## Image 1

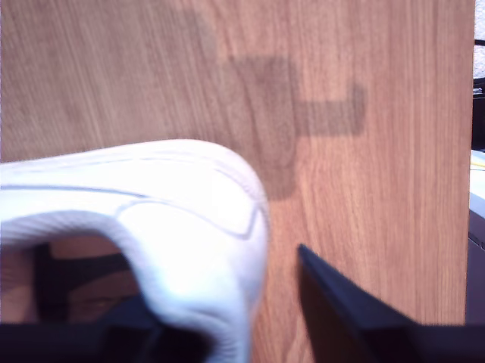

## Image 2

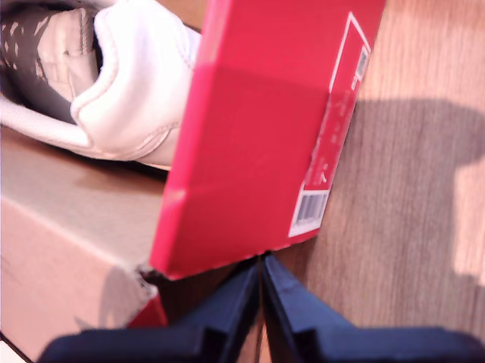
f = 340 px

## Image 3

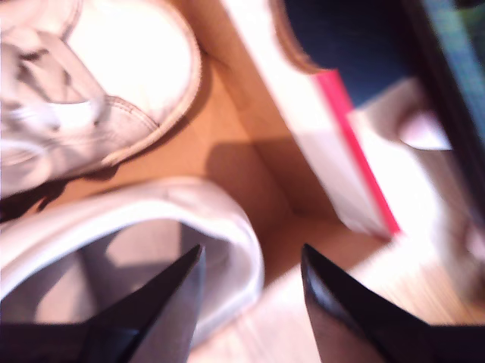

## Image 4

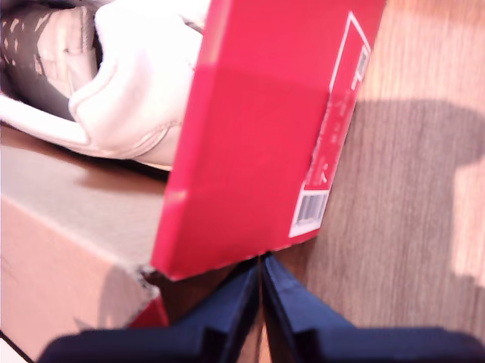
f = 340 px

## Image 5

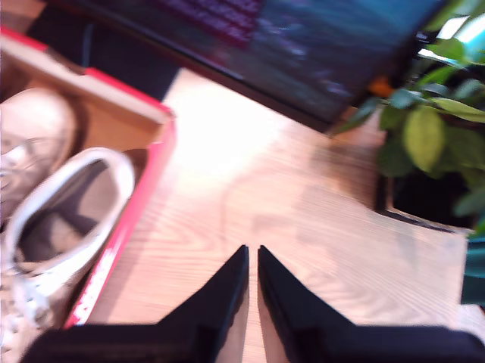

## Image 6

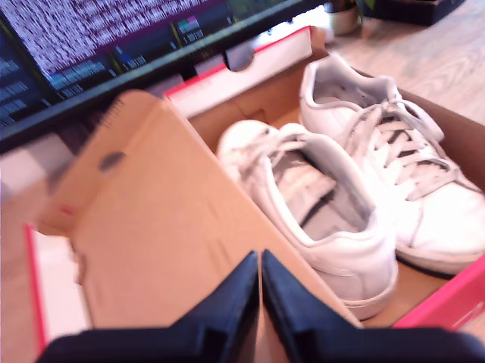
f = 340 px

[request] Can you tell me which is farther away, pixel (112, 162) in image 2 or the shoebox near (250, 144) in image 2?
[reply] pixel (112, 162) in image 2
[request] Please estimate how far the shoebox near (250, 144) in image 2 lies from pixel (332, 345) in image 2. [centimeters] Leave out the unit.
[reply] 5.4
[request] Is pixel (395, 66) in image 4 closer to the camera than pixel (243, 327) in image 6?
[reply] No
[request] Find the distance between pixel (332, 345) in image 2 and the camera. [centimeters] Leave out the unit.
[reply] 5.4
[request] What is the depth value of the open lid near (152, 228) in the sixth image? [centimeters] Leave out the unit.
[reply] 32.2
